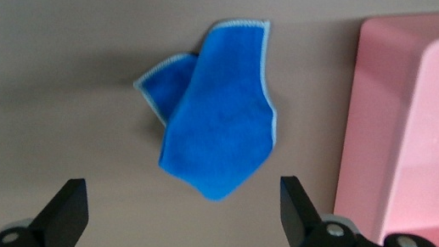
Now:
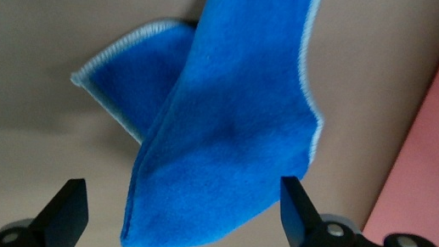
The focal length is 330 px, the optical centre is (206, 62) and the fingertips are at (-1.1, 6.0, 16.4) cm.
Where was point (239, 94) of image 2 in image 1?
[225, 95]
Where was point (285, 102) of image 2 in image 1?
[253, 100]
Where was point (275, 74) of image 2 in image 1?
[247, 84]
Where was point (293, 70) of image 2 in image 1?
[257, 82]
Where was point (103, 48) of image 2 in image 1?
[150, 68]
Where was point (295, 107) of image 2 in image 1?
[258, 103]
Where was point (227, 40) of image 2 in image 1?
[215, 62]
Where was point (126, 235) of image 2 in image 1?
[161, 160]
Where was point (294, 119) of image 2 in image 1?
[257, 109]
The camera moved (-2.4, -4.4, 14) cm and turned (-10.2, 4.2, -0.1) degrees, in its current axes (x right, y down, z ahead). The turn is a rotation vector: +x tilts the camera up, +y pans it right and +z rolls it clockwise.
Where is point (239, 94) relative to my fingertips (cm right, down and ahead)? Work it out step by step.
Match in image 1: (225, 95)
Lens distortion: small
Corrected for the turn = (225, 95) rotated by (10.2, -4.2, 0.1) degrees = (201, 36)
Disparity in y = 36 - 94 = -58 px
Pixels from centre = 36 - 62 = -26 px
Depth = (focal length * move down - pixels from centre * move ahead) / disparity = (330 * (-4.4) - (-26) * 14) / (-58) = (-1452 - (-364)) / (-58) = -1088 / (-58) = 18.8 cm
Right of the camera = (x - centre x) * depth / focal length = (239 - 206) * 18.8 / 330 = 1.9 cm
Down from the camera = (y - centre y) * depth / focal length = (94 - 62) * 18.8 / 330 = 1.8 cm
From the fingertips = (right, down, depth) - fingertips = (1.9, 1.8, 18.8) - (-1.1, 6.0, 16.4) = (3.0, -4.2, 2.4) cm
Between the fingers? no
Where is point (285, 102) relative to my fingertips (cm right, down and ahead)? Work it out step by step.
Match in image 1: (253, 100)
Lens distortion: small
Corrected for the turn = (253, 100) rotated by (10.2, -4.2, 0.1) degrees = (228, 41)
Disparity in y = 41 - 102 = -61 px
Pixels from centre = 41 - 62 = -21 px
Depth = (focal length * move down - pixels from centre * move ahead) / disparity = (330 * (-4.4) - (-21) * 14) / (-61) = (-1452 - (-294)) / (-61) = -1158 / (-61) = 19.0 cm
Right of the camera = (x - centre x) * depth / focal length = (285 - 206) * 19.0 / 330 = 4.5 cm
Down from the camera = (y - centre y) * depth / focal length = (102 - 62) * 19.0 / 330 = 2.3 cm
From the fingertips = (right, down, depth) - fingertips = (4.5, 2.3, 19.0) - (-1.1, 6.0, 16.4) = (5.6, -3.7, 2.6) cm
Between the fingers? no
